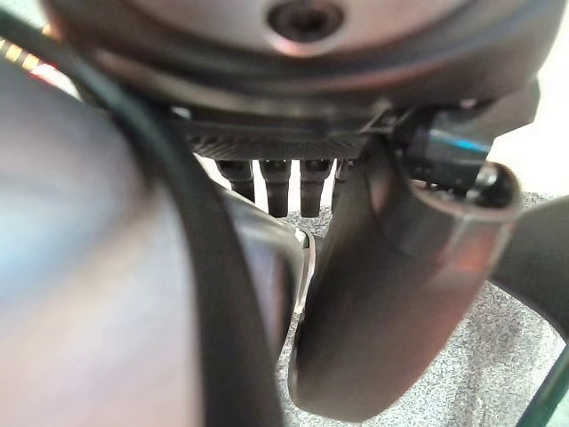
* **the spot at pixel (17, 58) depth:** 8.5 cm
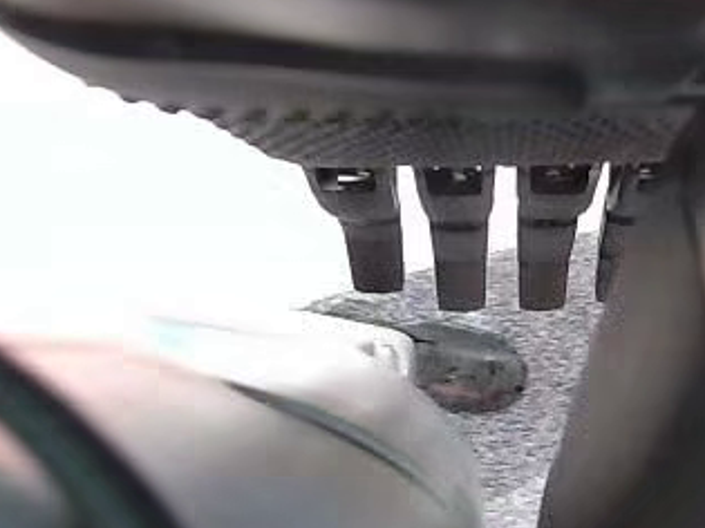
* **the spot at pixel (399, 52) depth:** 6.0 cm
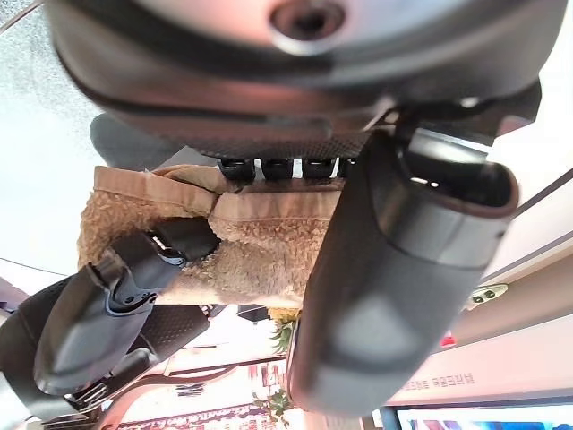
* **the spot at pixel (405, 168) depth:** 5.7 cm
